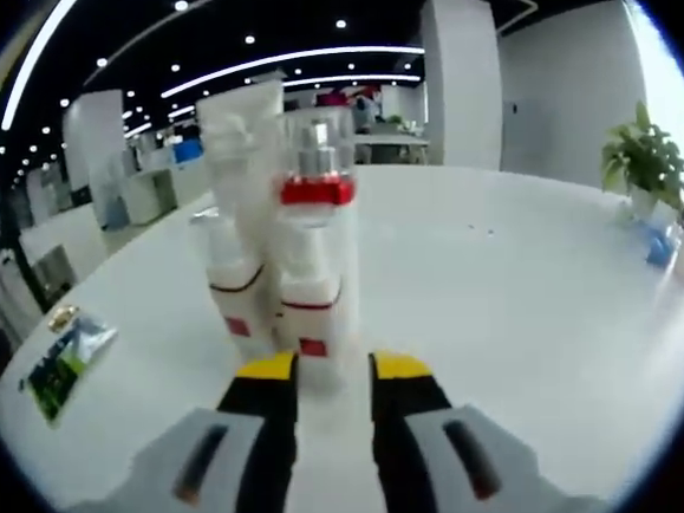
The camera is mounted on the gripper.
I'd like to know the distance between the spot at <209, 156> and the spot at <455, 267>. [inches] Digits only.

10.9

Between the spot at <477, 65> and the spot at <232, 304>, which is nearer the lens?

spot at <232, 304>

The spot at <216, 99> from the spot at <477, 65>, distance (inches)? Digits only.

106.9

